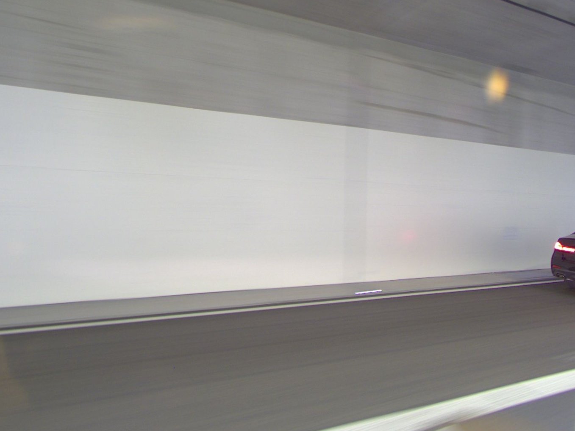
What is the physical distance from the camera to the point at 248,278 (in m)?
7.40

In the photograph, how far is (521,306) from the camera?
22.4 ft

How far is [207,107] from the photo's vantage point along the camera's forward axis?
7.04 m

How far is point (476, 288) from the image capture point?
8.30 meters

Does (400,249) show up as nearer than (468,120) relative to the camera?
Yes

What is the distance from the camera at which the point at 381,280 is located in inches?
345

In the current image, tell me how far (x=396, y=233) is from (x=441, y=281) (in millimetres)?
1333

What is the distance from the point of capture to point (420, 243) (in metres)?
9.25

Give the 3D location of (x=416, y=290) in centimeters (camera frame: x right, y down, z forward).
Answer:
(240, 133, 785)

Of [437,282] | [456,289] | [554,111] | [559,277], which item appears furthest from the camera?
[554,111]

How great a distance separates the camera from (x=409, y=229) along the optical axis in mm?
9072

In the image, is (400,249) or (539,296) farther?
(400,249)

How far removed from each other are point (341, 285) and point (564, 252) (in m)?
3.91

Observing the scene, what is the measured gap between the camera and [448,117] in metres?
9.61

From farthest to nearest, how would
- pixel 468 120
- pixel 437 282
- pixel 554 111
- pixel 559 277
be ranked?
1. pixel 554 111
2. pixel 468 120
3. pixel 437 282
4. pixel 559 277

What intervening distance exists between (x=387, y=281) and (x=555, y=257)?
301cm

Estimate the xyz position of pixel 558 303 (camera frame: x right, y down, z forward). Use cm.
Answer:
(455, 142, 710)

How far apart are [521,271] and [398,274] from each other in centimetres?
374

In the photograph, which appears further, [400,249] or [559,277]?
[400,249]

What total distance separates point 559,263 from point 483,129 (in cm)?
400

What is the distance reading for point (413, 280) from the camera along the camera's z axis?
9002 millimetres

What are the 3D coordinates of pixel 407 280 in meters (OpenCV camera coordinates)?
(2.56, 1.32, 8.95)

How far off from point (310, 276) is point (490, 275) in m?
4.62
